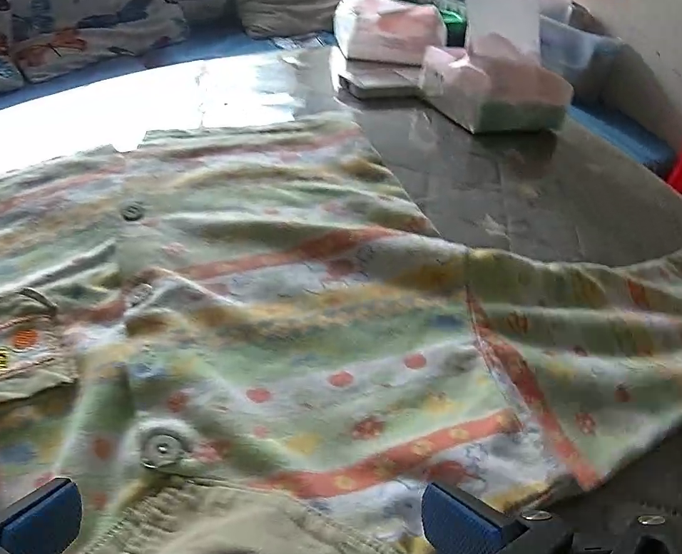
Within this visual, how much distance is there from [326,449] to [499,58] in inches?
15.32

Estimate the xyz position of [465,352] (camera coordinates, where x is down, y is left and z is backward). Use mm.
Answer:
(33, -57, -236)

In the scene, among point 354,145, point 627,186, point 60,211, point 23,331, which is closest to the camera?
point 23,331

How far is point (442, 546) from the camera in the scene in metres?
0.120

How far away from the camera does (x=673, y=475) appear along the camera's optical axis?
20.6 centimetres

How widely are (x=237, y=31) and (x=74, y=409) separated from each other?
1.904m

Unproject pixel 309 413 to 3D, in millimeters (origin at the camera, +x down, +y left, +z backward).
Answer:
(53, 12, -202)

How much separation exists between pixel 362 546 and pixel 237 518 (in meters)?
0.039

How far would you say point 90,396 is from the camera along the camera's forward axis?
0.191m

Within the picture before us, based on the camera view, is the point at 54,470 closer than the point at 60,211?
Yes

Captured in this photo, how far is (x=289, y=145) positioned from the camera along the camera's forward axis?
37.5 cm

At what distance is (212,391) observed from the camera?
0.201 metres

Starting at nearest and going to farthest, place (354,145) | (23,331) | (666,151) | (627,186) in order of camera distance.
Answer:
(23,331) → (354,145) → (627,186) → (666,151)

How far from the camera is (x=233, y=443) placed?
0.593 feet

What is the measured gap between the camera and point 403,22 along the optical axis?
0.552m

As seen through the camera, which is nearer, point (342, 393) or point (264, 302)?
point (342, 393)

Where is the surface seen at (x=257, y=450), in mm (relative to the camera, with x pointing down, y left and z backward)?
(62, 29, -181)

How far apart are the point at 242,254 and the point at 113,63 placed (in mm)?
1536

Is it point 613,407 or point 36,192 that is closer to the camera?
point 613,407

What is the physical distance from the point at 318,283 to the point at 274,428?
8.8 centimetres

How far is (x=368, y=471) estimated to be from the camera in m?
0.183

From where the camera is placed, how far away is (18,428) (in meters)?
0.179

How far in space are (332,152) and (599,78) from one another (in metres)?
1.624
